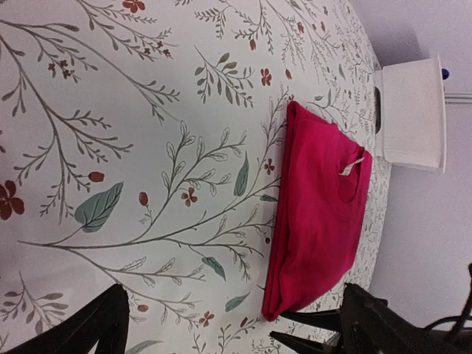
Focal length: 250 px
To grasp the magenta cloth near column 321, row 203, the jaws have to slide right.
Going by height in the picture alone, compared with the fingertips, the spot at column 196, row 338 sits lower.
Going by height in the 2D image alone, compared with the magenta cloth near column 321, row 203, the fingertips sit lower.
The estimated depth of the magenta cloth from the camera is 0.252m.
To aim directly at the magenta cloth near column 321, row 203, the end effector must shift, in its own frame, down.
